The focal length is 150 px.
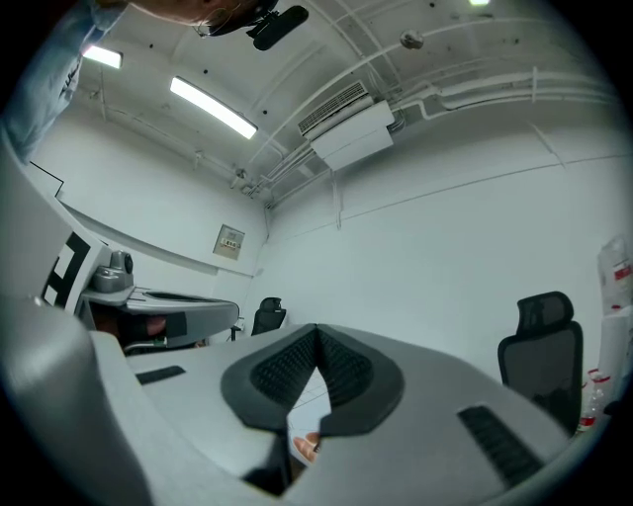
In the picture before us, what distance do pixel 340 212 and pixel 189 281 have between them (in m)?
2.138

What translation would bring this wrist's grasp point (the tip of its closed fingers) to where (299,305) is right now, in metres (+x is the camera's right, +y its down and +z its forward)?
(-0.172, 0.455, 1.282)

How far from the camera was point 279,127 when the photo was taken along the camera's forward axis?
133.8cm

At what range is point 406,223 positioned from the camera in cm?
88.7

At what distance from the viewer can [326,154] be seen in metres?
1.458

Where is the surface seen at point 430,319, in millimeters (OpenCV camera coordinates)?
(615, 362, 659)

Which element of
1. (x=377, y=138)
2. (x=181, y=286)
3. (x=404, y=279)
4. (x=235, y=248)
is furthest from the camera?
(x=235, y=248)

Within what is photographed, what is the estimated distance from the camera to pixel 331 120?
45.38 inches

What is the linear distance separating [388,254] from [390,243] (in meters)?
0.076

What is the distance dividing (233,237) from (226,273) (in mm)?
559

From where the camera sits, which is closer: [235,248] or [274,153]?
[274,153]

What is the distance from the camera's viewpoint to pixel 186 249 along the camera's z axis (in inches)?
64.77

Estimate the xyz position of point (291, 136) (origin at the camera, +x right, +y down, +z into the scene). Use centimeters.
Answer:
(-32.3, -142.8, 154.0)

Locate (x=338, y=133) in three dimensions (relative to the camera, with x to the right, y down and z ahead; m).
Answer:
(0.207, -1.180, 1.233)

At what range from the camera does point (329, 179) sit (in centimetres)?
164.5

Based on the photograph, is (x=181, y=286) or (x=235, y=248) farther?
(x=235, y=248)

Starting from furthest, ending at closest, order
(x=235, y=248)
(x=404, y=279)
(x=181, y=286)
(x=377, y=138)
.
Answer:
(x=235, y=248) > (x=181, y=286) > (x=377, y=138) > (x=404, y=279)

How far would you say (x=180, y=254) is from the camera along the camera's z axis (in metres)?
1.581

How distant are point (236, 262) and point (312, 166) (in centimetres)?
178.5

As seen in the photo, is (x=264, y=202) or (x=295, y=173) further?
(x=264, y=202)

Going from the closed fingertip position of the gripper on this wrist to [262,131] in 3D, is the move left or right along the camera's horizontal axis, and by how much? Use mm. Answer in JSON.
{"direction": "left", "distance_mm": 663}

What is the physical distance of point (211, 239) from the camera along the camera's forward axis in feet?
6.220

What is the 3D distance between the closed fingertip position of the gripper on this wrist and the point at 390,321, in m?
0.919

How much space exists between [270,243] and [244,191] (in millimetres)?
1051

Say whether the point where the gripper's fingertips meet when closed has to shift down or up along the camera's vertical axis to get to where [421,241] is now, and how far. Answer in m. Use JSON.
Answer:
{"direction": "up", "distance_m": 0.124}

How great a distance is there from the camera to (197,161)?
1666mm

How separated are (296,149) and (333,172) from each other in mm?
543
